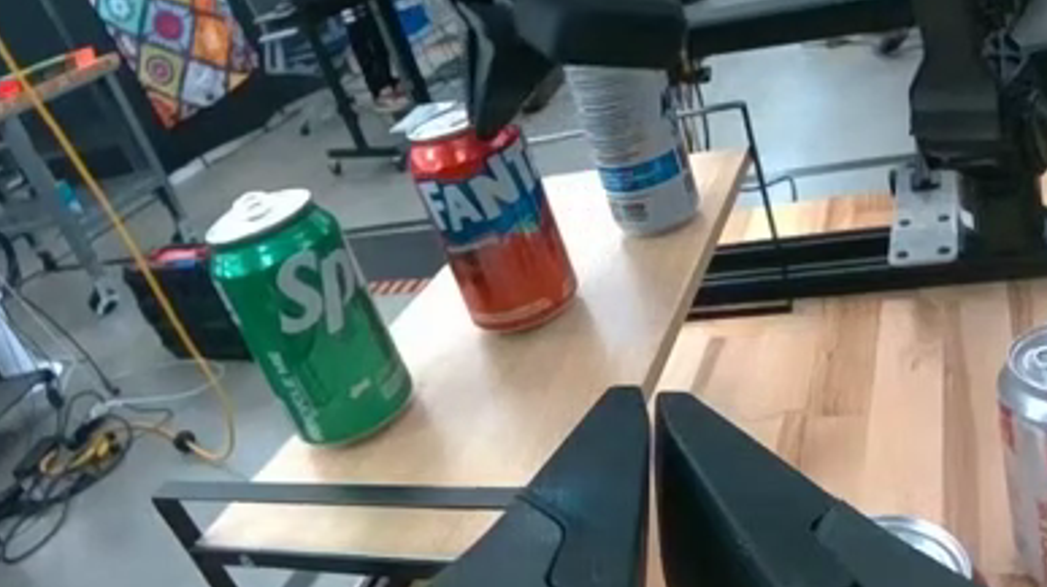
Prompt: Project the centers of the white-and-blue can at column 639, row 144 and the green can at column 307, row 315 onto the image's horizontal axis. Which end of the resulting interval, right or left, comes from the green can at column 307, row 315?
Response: left

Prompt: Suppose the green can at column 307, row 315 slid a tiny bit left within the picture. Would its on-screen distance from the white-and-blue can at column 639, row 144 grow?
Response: yes

